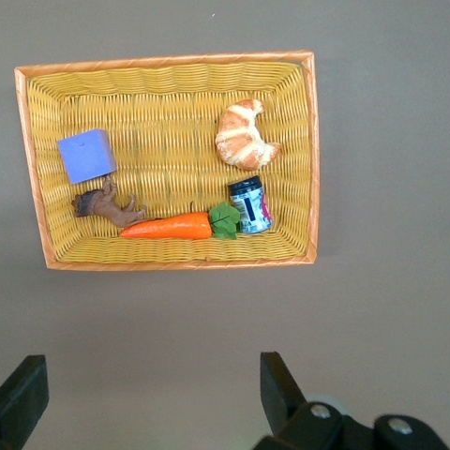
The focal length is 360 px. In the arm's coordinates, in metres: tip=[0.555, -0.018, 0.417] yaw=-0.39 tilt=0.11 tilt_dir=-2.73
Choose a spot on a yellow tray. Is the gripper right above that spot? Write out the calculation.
Yellow tray: at (159, 61)
Where the gripper would land: (190, 215)
Gap right in the picture ≈ -0.034 m
Gap up in the picture ≈ 0.207 m
Picture right, in the arm's axes = (cos(yaw), sin(yaw)) = (cos(-0.39), sin(-0.39)) = (0.925, -0.380)
Picture up, in the arm's axes = (-sin(yaw), cos(yaw)) = (0.380, 0.925)
Move = gap right · picture right + gap up · picture up = -0.034 · (0.925, -0.380) + 0.207 · (0.380, 0.925) = (0.047, 0.204) m
New position = tip + move = (0.555, -0.018) + (0.047, 0.204) = (0.602, 0.186) m
Distance to move = √(0.047² + 0.204²) = 0.209 m
Lined up (within 0.02 m)? 0.209 ≥ 0.02, so no
